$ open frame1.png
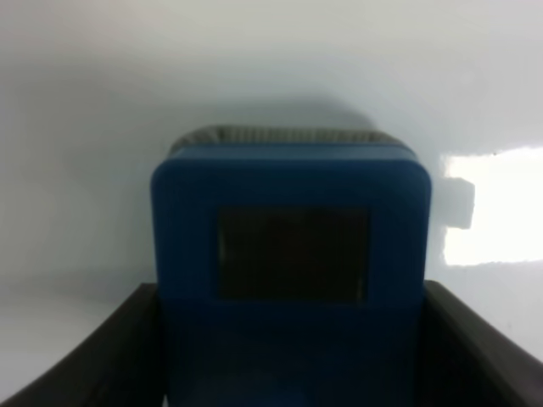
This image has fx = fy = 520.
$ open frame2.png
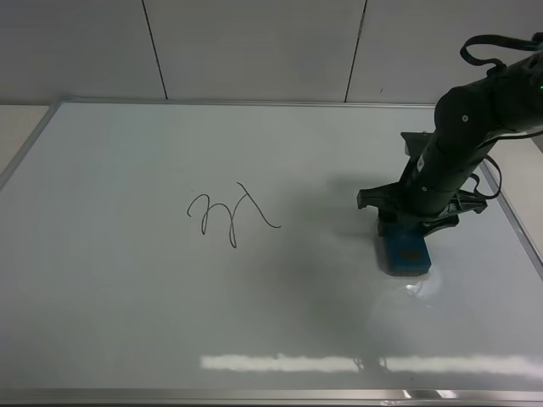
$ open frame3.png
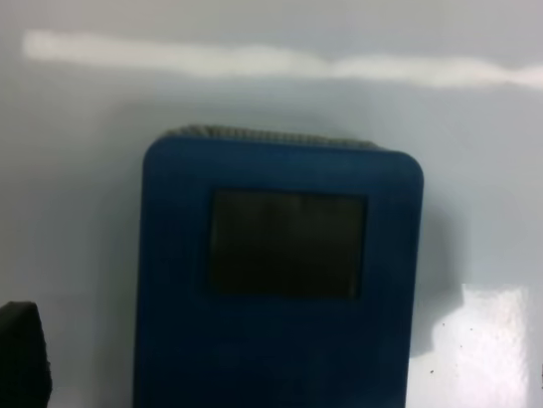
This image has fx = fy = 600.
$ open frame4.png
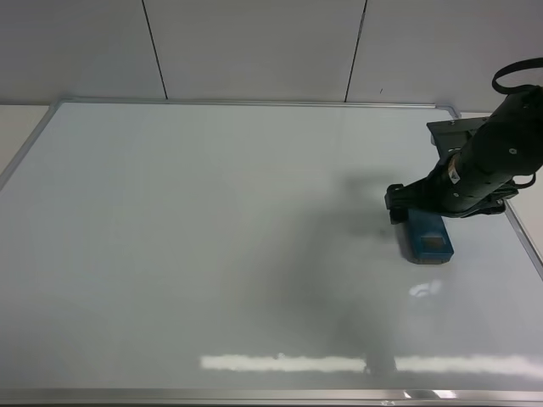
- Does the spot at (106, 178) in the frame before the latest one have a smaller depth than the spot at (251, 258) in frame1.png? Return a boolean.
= False
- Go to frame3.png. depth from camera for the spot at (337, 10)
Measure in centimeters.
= 13.4
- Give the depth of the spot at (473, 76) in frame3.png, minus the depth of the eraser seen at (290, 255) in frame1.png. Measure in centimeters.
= 3.8
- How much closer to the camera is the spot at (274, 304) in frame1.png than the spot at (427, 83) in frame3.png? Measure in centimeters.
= 3.4
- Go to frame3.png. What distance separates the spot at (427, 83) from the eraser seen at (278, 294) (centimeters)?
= 6.1
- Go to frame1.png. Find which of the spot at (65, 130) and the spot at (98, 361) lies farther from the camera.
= spot at (65, 130)
